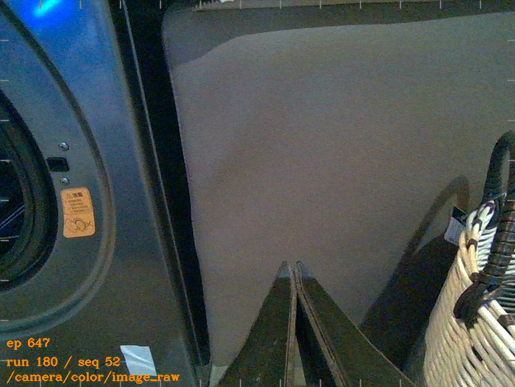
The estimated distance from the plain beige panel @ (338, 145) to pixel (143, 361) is 422 millimeters.
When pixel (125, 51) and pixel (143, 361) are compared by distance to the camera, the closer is pixel (125, 51).
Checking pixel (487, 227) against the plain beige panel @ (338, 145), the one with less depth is pixel (487, 227).
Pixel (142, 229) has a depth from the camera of 353 millimeters.
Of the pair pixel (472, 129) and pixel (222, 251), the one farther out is pixel (222, 251).
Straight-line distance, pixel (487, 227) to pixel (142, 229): 329 millimeters.
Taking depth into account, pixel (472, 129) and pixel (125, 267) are 397 millimeters apart.
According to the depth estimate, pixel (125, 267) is 380 millimeters from the camera.
